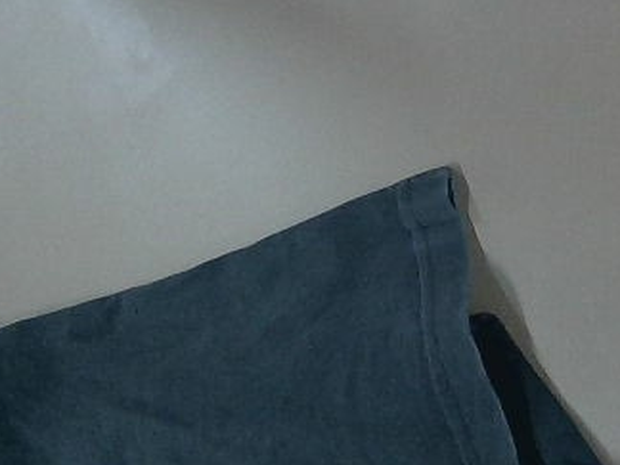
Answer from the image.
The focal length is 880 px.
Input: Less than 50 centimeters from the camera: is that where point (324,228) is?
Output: Yes.
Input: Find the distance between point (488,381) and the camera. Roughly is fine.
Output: Around 32 centimeters.
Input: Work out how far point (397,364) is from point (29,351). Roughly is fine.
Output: Around 19 centimeters.
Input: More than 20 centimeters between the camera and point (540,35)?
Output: Yes.
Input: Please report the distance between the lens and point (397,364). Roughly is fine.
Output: Around 35 centimeters.
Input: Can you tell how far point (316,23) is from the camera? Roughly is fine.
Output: Around 41 centimeters.
